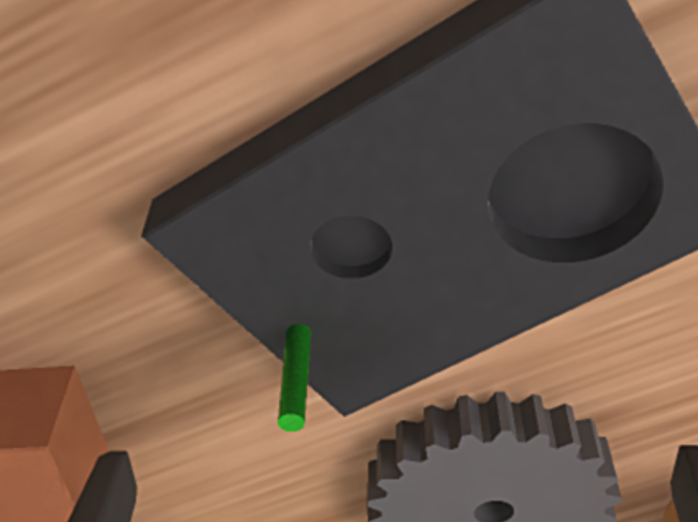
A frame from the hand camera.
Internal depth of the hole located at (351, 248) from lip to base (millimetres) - 3 millimeters
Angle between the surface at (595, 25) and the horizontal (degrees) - 0 deg
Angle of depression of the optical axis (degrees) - 49 deg
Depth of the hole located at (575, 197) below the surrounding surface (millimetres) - 7 millimeters
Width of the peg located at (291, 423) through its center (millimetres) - 4 millimeters
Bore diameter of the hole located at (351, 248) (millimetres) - 14 millimeters
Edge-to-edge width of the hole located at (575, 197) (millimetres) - 28 millimeters
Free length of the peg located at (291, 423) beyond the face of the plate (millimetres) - 20 millimeters
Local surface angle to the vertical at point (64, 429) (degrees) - 0 deg
